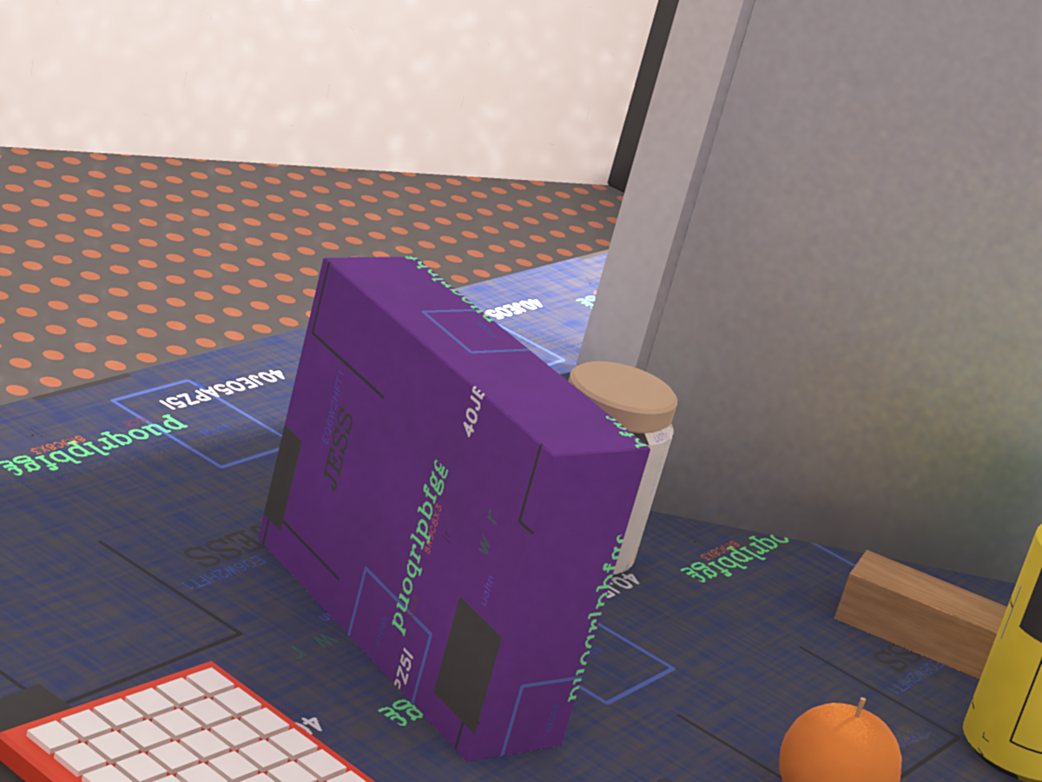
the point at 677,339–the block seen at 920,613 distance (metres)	0.21
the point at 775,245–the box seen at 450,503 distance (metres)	0.33
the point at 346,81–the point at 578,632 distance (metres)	2.89
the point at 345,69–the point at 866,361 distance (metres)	2.62
